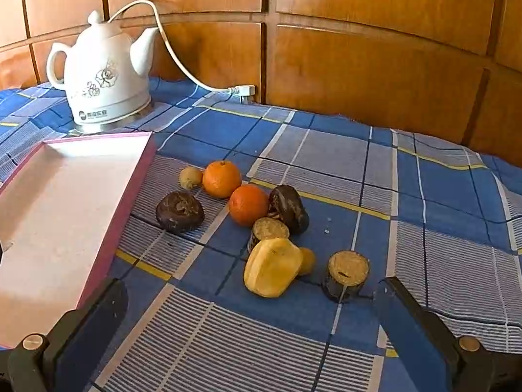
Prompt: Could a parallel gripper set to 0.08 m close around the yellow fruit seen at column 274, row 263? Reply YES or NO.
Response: YES.

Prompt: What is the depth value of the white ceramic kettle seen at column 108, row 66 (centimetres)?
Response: 39.9 cm.

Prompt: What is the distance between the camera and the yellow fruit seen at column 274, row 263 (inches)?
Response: 8.7 in.

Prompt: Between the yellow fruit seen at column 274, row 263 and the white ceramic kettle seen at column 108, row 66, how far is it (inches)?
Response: 15.1 in.

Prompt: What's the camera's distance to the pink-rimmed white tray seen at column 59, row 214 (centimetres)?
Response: 28.6 cm.

